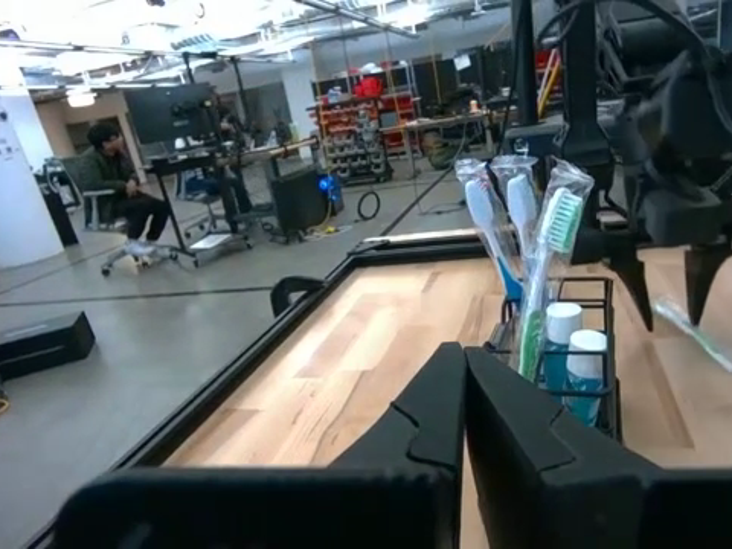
**Question:** Guess how far point (424, 337) is from the lens. Give it in m.
**Answer:** 0.52 m

**Question:** which is nearer, point (551, 217) or point (410, 357)
**Answer:** point (551, 217)

**Question:** Give me the depth of point (424, 32). Give it in m.
**Answer:** 4.80 m

**Question:** Measure how far point (410, 357) and point (424, 32) are from each other. Give it in m.
**Answer:** 4.98 m

**Question:** Which has the larger distance to the camera, point (661, 345) or point (145, 31)?
**Answer:** point (145, 31)

**Question:** Range to point (299, 383) in m?
**Answer:** 0.48 m

